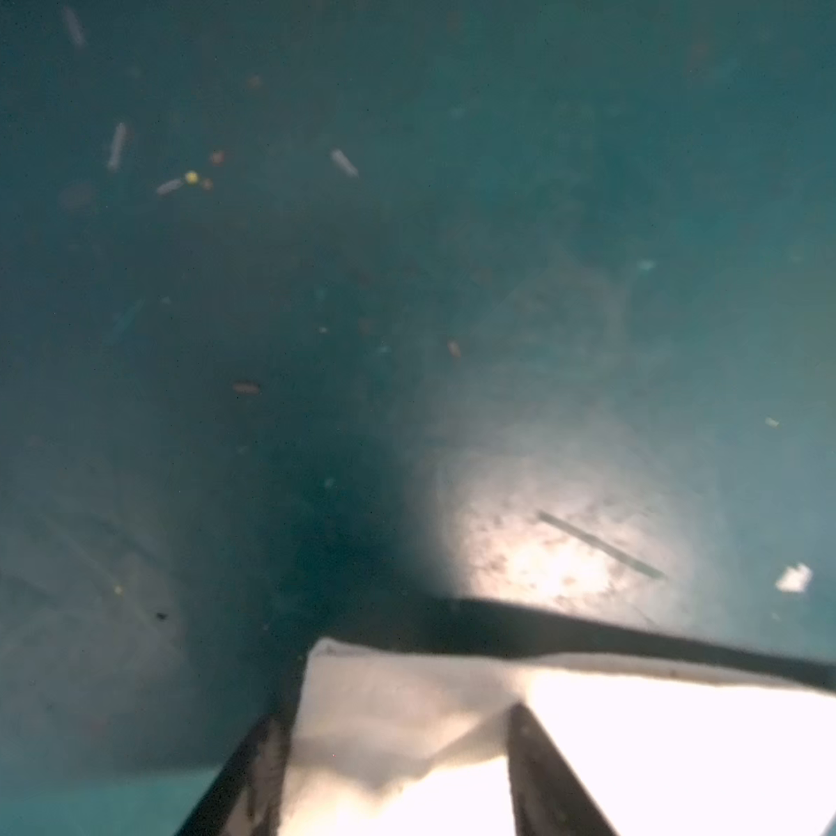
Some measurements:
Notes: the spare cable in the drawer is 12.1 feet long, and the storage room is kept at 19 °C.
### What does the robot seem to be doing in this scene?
It seems to be handling or reaching for a pale, sheet-like item on a dark teal surface.

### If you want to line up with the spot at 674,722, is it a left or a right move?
Right

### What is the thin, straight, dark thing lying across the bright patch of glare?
A thin stick-like strip

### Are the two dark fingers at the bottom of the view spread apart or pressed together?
The gripper is open, with its fingers spread apart.

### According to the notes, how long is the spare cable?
12.1 feet

